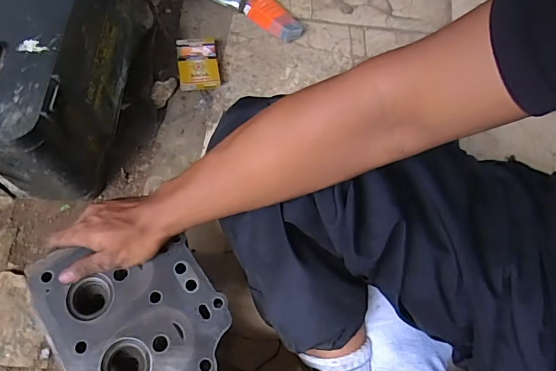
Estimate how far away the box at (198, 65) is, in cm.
72.6
